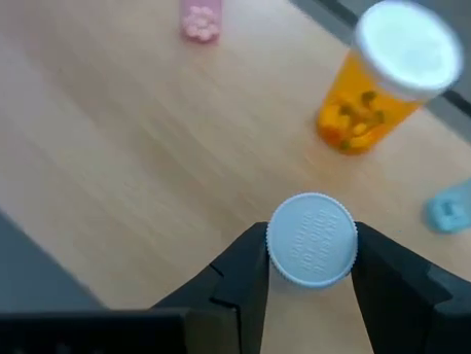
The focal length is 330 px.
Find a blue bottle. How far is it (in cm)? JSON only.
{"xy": [313, 239], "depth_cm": 9.4}
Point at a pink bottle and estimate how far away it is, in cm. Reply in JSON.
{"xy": [202, 18], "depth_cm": 19.4}
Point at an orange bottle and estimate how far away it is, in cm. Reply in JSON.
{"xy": [385, 76], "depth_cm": 12.4}
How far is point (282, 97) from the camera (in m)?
0.189
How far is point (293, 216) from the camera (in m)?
0.097
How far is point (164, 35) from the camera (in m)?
0.187
